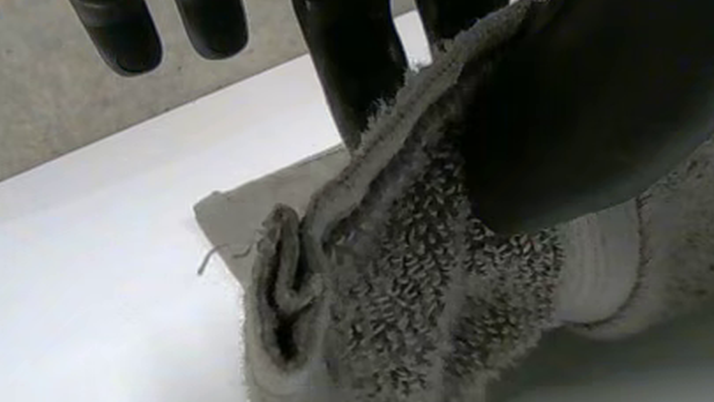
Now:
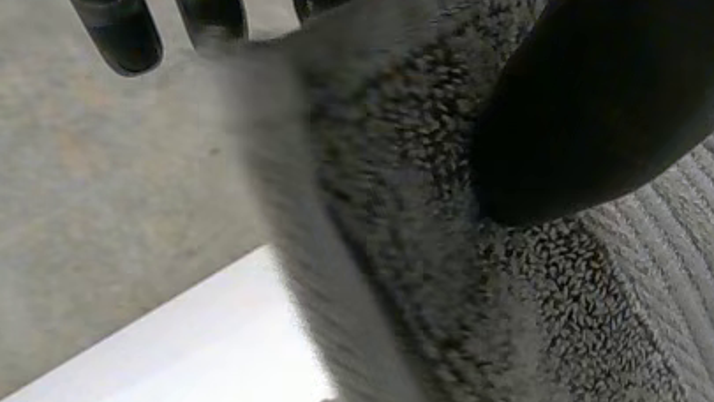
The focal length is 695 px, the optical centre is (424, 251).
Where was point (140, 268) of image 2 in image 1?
[53, 111]
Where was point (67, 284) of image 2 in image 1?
out of view
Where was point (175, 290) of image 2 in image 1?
[88, 137]
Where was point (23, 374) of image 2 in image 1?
out of view
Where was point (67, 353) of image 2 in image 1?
out of view
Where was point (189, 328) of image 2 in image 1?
[92, 174]
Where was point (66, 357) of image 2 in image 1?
out of view
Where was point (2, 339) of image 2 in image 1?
out of view
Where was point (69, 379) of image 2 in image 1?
out of view
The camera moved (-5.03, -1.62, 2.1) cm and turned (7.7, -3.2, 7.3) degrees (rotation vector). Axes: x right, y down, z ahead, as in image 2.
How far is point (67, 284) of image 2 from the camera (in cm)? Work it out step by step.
In image 1: out of view, so can't triangulate
Estimated depth ≈ 61.0 cm
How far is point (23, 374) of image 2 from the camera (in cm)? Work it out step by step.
In image 1: out of view, so can't triangulate
Estimated depth ≈ 61.0 cm
